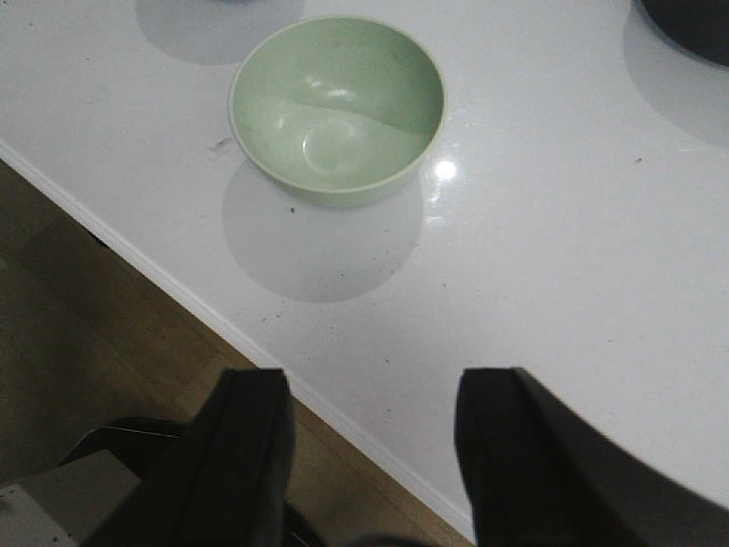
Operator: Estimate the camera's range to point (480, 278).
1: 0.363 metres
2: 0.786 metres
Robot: 1
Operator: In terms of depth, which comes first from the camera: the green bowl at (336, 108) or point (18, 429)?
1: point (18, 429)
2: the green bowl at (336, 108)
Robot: 2
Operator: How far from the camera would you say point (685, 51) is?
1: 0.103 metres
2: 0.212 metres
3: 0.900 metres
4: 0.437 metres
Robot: 4
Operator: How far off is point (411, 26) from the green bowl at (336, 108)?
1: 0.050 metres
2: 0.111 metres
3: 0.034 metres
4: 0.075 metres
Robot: 2
